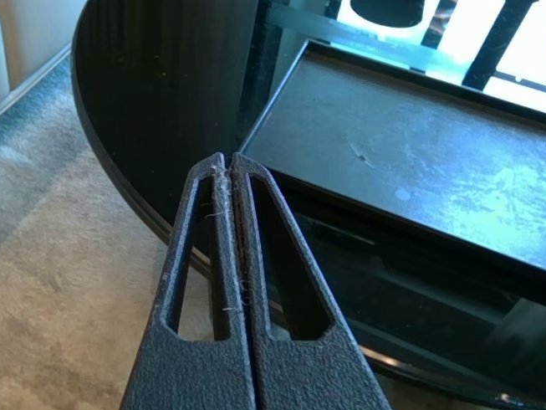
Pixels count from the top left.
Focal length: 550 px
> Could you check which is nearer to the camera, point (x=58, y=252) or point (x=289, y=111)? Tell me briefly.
It's point (x=289, y=111).
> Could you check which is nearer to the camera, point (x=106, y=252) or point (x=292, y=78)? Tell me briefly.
It's point (x=292, y=78).
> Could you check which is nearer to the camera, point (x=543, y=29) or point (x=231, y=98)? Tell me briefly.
It's point (x=231, y=98).
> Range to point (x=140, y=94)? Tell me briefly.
That's 22.9 inches.
